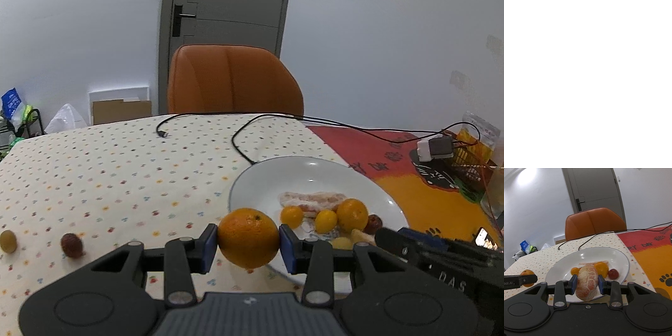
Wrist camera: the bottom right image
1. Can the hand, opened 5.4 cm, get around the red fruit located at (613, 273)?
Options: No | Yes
Yes
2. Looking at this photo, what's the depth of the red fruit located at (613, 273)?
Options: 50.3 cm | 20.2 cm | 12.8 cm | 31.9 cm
20.2 cm
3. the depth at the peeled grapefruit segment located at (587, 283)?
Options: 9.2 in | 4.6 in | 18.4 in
4.6 in
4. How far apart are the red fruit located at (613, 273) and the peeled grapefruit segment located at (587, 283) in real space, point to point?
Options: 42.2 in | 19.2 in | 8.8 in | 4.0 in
4.0 in
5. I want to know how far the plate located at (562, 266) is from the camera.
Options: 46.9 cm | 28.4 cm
28.4 cm
